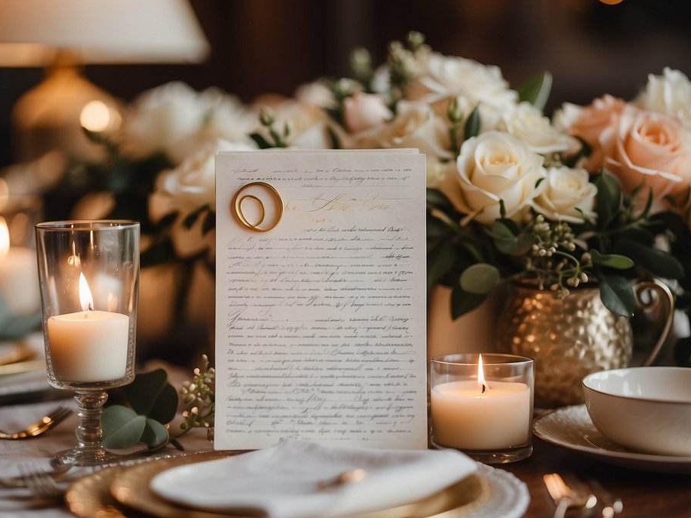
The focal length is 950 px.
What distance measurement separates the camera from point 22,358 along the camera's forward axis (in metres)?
1.17

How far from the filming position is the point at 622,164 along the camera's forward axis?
103 cm

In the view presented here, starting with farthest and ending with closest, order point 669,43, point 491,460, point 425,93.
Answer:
point 669,43, point 425,93, point 491,460

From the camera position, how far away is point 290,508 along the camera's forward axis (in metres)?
0.62

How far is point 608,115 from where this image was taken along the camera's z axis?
1.07 m

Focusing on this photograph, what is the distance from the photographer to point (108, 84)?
17.1ft

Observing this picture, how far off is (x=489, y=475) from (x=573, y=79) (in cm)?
367

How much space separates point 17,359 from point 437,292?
53 cm

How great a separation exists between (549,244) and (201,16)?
4.74 metres

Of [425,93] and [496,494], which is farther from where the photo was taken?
[425,93]

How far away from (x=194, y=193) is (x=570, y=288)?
44 cm

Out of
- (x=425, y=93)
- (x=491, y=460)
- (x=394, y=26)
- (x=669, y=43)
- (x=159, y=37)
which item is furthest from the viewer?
(x=394, y=26)

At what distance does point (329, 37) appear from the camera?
16.6 ft

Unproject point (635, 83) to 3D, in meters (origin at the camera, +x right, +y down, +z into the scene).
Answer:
(1.21, -0.73, 4.01)

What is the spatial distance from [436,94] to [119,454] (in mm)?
547

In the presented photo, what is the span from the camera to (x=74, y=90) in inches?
81.3

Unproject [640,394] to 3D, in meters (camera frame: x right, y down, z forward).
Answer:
(0.28, 0.13, 0.90)

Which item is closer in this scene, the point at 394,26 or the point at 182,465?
the point at 182,465

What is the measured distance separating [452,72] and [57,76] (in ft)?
3.82

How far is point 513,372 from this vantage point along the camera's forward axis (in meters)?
0.85

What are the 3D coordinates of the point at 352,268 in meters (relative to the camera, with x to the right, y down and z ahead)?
(0.01, 0.01, 0.88)

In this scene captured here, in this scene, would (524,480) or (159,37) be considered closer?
(524,480)

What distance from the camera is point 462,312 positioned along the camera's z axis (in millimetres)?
991
